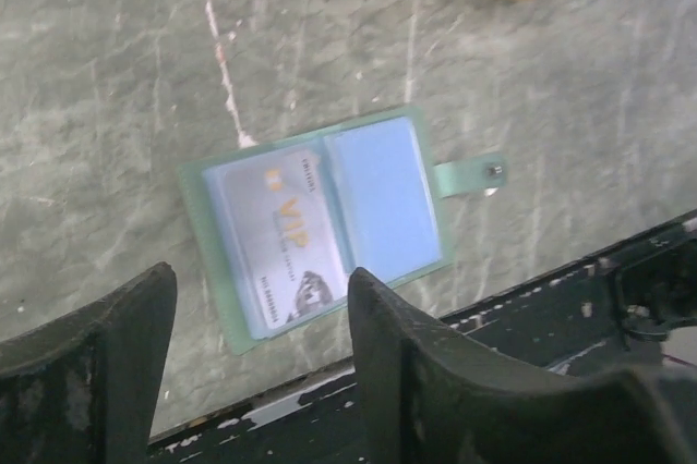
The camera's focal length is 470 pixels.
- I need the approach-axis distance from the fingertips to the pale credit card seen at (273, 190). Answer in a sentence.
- The fingertips would come level with the pale credit card seen at (273, 190) after a forward move of 8.8 centimeters.
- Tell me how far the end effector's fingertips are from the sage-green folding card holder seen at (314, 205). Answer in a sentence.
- The sage-green folding card holder seen at (314, 205) lies roughly 11.6 centimeters from the fingertips.
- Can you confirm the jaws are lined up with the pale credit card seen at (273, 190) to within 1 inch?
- No
